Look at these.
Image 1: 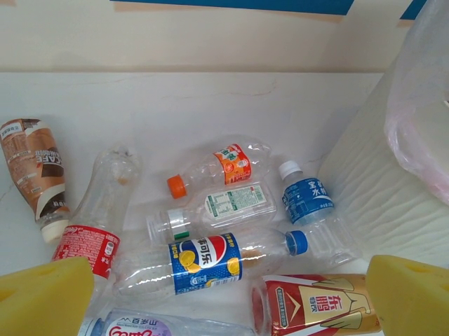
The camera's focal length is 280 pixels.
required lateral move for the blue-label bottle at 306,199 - Right
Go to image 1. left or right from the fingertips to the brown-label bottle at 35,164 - Left
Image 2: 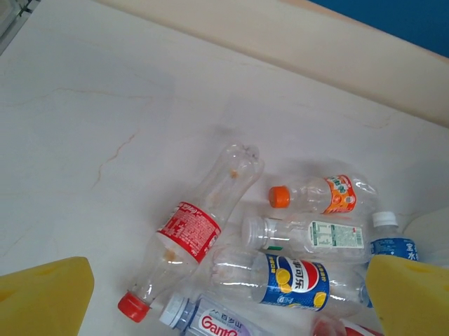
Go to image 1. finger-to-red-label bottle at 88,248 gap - 245 mm
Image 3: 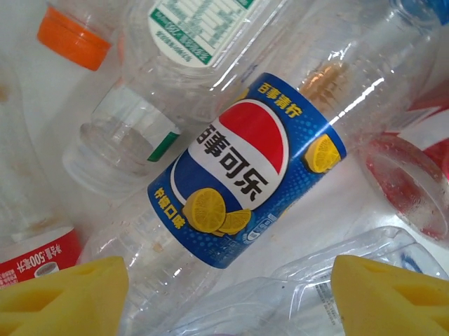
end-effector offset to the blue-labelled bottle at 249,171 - Right by 8 mm; up by 23 mm; forward by 29 mm
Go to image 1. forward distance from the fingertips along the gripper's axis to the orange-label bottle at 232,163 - 274 mm
